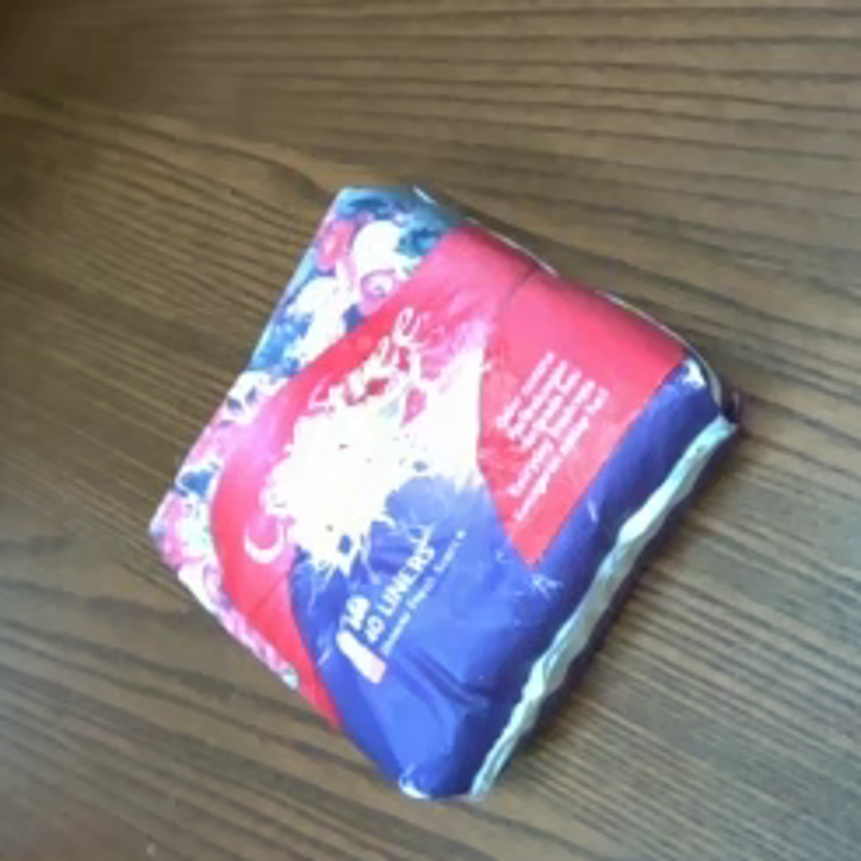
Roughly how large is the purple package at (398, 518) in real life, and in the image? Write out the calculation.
Physical size: about 13.0 cm
Edges: (288, 683), (558, 282)
Size in pixels = sqrt((558 - 288)^2 + (683 - 282)^2) = 483 px
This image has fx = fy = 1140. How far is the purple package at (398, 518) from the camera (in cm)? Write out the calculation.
Distance from the camera = focal length * physical size / size in pixels = 1140 * 13.0 / 483 = 30.7 cm
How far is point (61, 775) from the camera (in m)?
0.415
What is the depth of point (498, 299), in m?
0.290
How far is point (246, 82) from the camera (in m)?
0.425
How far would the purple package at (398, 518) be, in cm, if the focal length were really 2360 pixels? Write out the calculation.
Distance from the camera = focal length * physical size / size in pixels = 2360 * 13.0 / 483 = 63.5 cm
